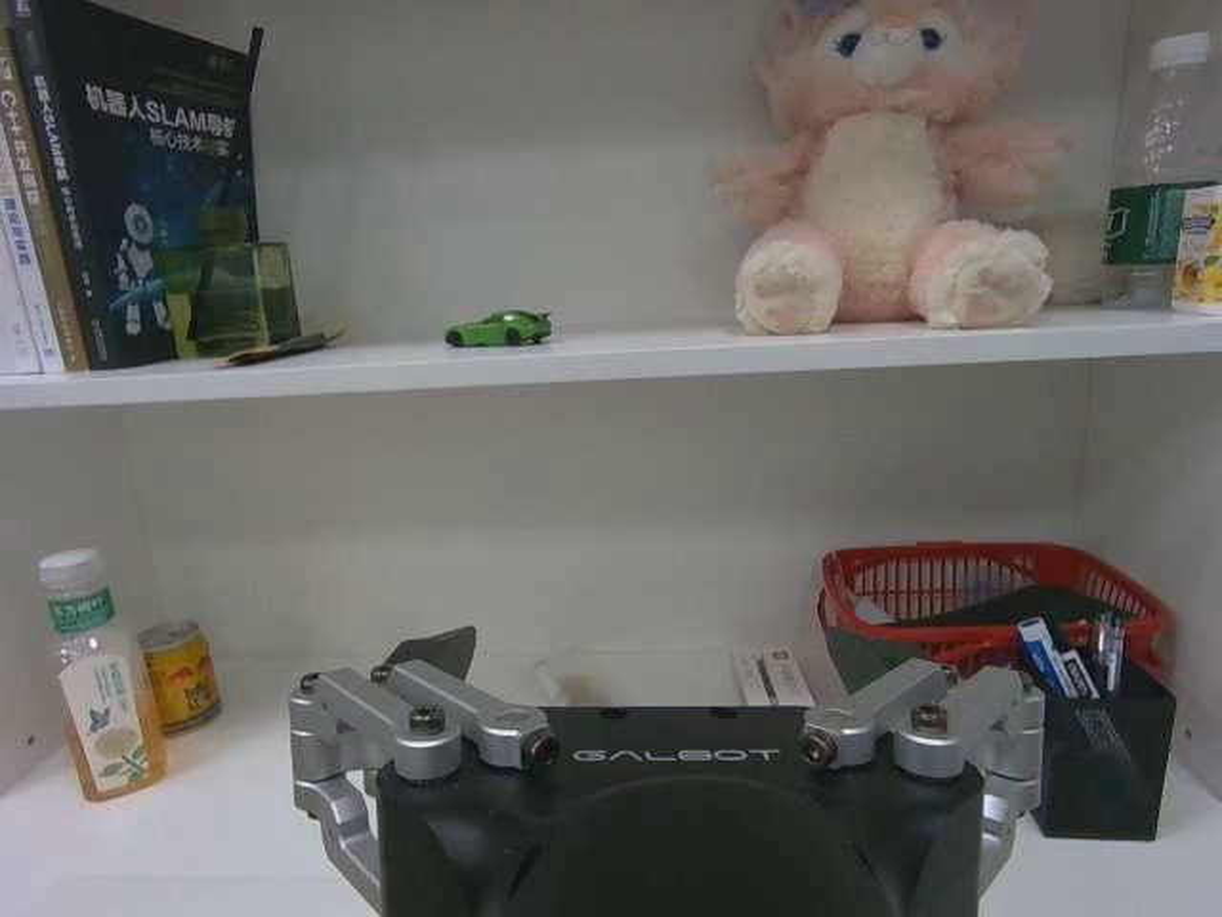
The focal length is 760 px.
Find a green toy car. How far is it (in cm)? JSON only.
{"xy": [506, 329], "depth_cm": 54.3}
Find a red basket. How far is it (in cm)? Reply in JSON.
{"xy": [913, 581], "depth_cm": 74.2}
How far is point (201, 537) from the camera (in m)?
0.802
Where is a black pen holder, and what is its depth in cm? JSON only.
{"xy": [1104, 746], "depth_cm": 49.5}
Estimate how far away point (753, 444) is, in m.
0.729
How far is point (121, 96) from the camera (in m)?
0.559
